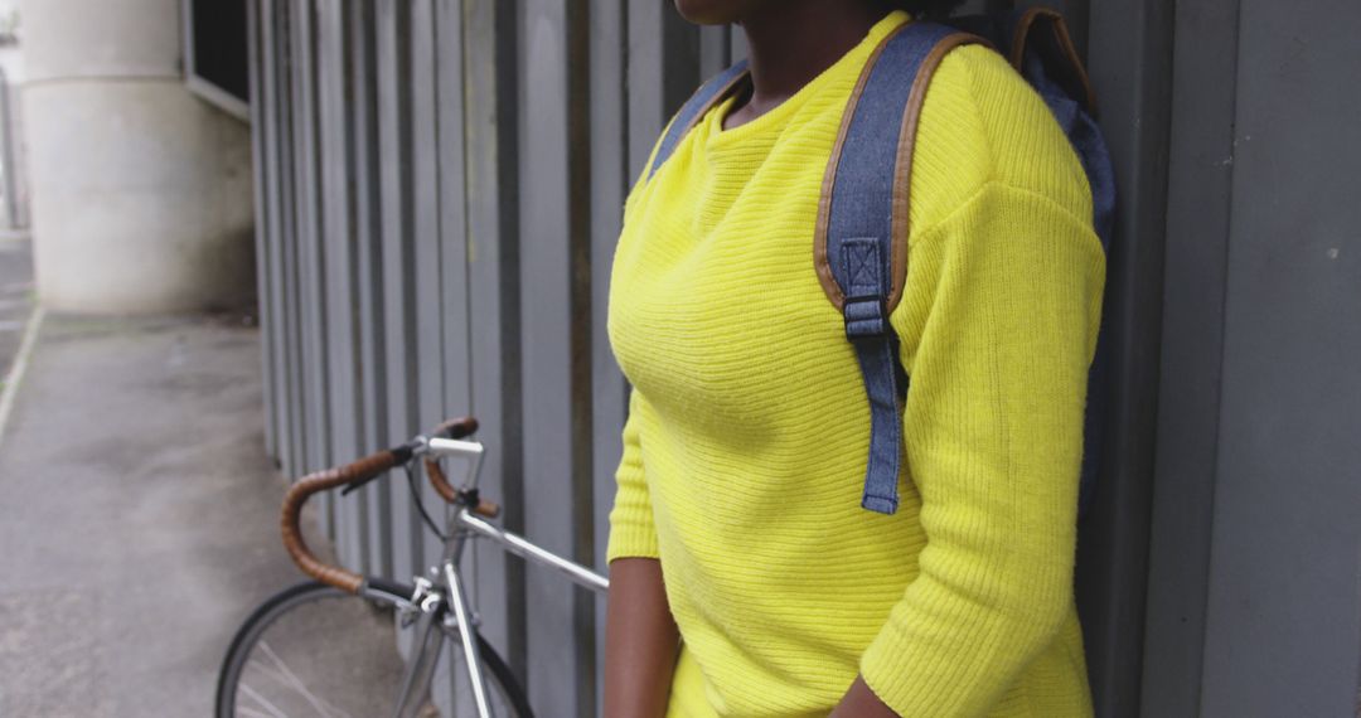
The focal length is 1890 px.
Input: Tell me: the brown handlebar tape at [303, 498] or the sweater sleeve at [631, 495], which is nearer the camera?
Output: the sweater sleeve
